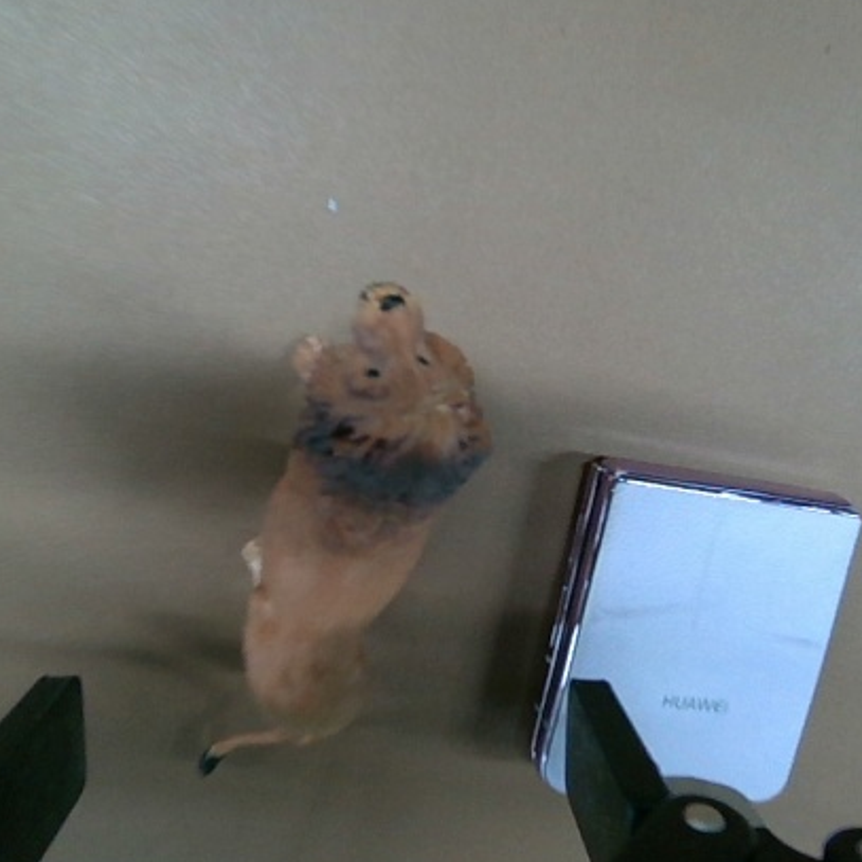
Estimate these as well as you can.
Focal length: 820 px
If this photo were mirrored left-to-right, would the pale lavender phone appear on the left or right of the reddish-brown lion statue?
left
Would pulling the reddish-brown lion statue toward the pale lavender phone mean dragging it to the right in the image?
yes
